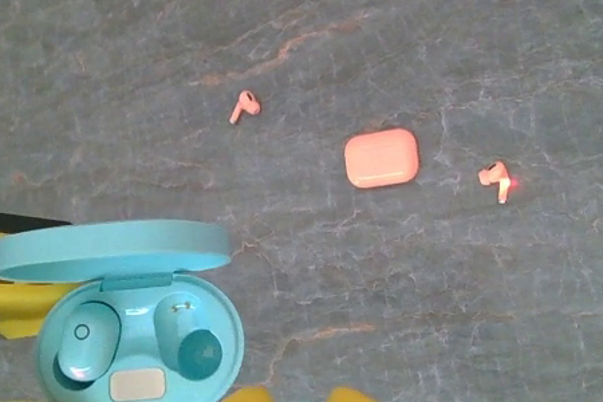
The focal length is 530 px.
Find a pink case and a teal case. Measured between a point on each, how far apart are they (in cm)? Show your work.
Pink case: at (381, 158), depth ≈ 43.2 cm
Teal case: at (182, 328), depth ≈ 14.9 cm
Offset in the image plane ≈ 12.6 cm
Depth offset = 43.2 − 14.9 = 28.3 cm
Straight-line distance = √(offset in the image plane² + depth offset²) = √(12.6² + 28.3²) = 31.0 cm
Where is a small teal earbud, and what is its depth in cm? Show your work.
Location: (93, 326)
Edges: (81, 380), (98, 303)
Apparent span = √((98 − 81)² + (380 − 303)²) = 79 px
Real span ≈ 2.1 cm
Distance = focal length × real span / apparent span = 530 × 2.1 / 79 = 14.1 cm
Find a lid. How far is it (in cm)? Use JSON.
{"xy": [129, 248], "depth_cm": 12.1}
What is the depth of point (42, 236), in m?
0.12
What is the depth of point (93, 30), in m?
0.55
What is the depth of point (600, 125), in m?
0.41
